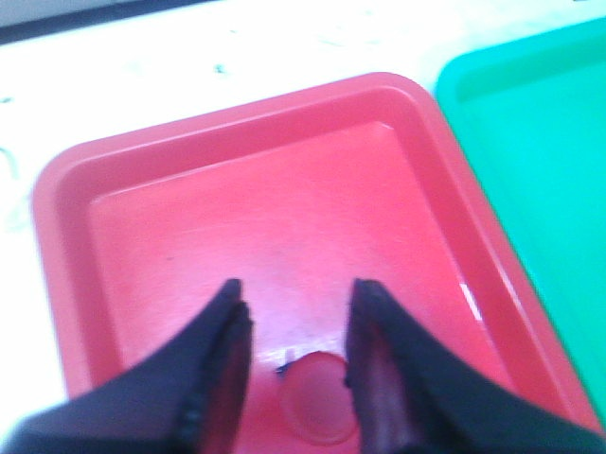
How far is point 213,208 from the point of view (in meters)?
0.305

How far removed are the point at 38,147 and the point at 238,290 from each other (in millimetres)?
263

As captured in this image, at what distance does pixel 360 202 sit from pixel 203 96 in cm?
13.8

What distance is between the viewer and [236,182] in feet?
1.027

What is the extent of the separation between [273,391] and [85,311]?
0.371 feet

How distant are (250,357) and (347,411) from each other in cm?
9.6

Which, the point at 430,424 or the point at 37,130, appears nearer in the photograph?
the point at 430,424

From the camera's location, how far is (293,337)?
0.920ft

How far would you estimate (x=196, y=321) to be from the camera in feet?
0.318

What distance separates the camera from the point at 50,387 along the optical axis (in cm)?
26.2

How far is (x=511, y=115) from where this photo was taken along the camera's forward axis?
34.9 centimetres

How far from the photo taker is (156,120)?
32.7 cm

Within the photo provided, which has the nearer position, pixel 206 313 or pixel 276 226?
pixel 206 313

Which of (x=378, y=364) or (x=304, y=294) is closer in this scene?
(x=378, y=364)

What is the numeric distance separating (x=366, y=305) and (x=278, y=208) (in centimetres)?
20.6

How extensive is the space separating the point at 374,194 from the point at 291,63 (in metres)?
0.122

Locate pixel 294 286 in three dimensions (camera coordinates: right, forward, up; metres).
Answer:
(-0.006, 0.291, -0.050)

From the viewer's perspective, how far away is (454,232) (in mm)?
299

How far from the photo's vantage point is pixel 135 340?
0.894ft

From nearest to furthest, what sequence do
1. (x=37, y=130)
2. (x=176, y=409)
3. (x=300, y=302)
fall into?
(x=176, y=409) → (x=300, y=302) → (x=37, y=130)

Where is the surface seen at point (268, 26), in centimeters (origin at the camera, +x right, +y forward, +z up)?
(-2.8, 36.5, 14.0)

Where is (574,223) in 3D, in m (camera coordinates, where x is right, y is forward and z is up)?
(0.185, 0.321, -0.012)

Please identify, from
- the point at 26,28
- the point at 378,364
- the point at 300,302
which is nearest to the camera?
the point at 378,364
